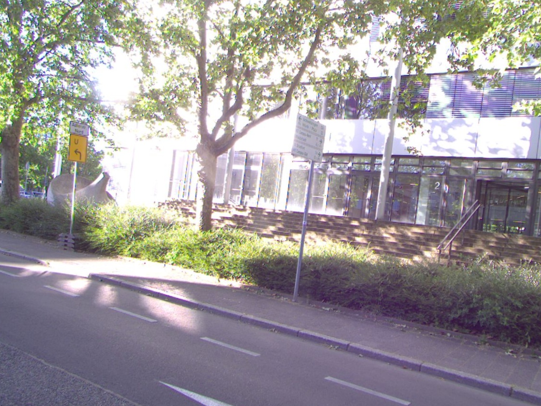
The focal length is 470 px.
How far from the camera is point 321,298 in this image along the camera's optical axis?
30.8 ft

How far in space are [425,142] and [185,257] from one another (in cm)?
1409

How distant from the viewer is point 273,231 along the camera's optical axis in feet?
61.3

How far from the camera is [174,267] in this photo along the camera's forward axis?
11.8 metres

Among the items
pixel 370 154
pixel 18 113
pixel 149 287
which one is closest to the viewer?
pixel 149 287

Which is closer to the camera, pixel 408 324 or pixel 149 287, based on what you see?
pixel 408 324

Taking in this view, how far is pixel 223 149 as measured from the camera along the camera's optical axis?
1244 centimetres

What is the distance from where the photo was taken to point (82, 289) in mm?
8933

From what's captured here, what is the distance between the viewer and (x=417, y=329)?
26.1 feet

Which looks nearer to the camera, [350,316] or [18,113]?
[350,316]

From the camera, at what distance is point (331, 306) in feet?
29.7

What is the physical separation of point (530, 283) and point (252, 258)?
224 inches

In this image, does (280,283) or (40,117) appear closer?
(280,283)

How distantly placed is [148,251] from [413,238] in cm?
896

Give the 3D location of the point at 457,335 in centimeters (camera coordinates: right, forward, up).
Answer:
(315, 756, -213)

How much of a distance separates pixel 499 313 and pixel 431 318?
1.24 meters

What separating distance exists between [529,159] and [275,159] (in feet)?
58.0

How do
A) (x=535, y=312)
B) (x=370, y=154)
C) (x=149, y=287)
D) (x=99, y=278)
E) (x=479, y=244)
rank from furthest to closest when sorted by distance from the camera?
(x=370, y=154), (x=479, y=244), (x=99, y=278), (x=149, y=287), (x=535, y=312)

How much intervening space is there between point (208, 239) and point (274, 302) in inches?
130

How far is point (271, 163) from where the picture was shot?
37054 millimetres

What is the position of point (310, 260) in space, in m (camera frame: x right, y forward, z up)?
(0.89, 10.26, -1.21)

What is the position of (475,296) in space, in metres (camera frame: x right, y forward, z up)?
(3.41, 7.48, -1.49)

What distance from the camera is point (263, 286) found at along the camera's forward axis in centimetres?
1032
